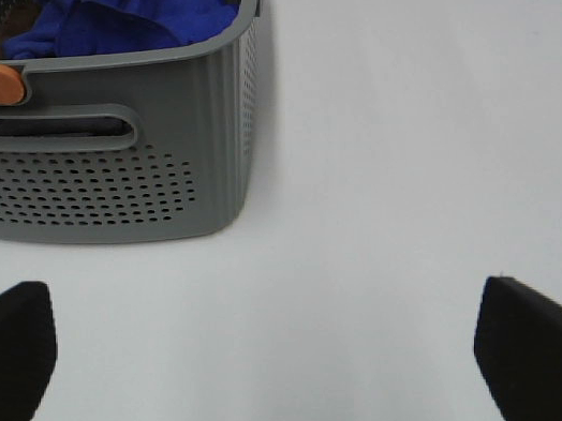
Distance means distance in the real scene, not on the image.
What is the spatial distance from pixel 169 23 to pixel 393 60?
24.4 centimetres

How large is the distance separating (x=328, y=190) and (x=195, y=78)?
205 mm

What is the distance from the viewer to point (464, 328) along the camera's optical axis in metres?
0.391

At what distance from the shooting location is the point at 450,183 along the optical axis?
1.550 feet

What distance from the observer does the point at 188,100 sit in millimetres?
301

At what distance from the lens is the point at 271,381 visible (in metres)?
0.364

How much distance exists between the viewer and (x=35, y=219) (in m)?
0.388

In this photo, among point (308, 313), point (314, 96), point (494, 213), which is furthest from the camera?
point (314, 96)

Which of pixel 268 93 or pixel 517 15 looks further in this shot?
pixel 517 15

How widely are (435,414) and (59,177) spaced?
288 mm

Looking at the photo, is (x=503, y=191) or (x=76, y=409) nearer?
(x=76, y=409)

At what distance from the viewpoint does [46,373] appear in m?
0.117

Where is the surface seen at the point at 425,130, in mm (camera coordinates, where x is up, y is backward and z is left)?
(78, -513, -139)

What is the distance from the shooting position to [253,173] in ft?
1.561

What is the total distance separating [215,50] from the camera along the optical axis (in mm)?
275

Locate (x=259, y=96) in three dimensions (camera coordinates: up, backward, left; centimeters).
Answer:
(11.7, -53.7, 2.3)

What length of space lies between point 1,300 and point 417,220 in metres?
0.383

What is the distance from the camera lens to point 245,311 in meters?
0.394

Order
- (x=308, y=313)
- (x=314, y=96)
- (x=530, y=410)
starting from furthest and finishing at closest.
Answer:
(x=314, y=96) → (x=308, y=313) → (x=530, y=410)

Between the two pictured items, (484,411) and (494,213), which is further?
(494,213)

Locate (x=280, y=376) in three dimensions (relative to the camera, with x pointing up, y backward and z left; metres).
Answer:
(-0.112, -0.366, 0.001)

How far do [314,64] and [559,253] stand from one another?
30.1cm

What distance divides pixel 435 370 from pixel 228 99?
229 mm
